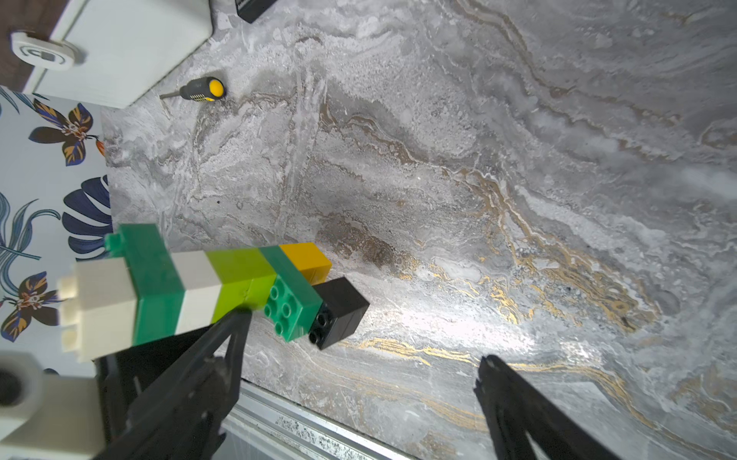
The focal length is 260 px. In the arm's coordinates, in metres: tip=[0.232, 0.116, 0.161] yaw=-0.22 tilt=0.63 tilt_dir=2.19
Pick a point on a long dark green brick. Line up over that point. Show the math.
Long dark green brick: at (156, 286)
Spot straight below the gripper: (441, 276)
Gap right in the picture ≈ -0.108 m
Gap up in the picture ≈ 0.018 m (as if seen from straight overhead; perspective puts the point's pixel below the landing spot)
Picture right, in the arm's axes = (cos(yaw), sin(yaw)) = (cos(-0.22), sin(-0.22)) = (0.976, -0.218)
Picture up, in the arm's axes = (-sin(yaw), cos(yaw)) = (0.218, 0.976)
Move = gap right × picture right + gap up × picture up = -0.108 × (0.976, -0.218) + 0.018 × (0.218, 0.976) = (-0.101, 0.041) m
New position = tip + move = (0.232, 0.116) + (-0.101, 0.041) = (0.131, 0.157) m
Length of the move = √((-0.101)² + 0.041²) = 0.109 m
Lined up before moving (within 0.02 m)? 0.109 ≥ 0.02, so no
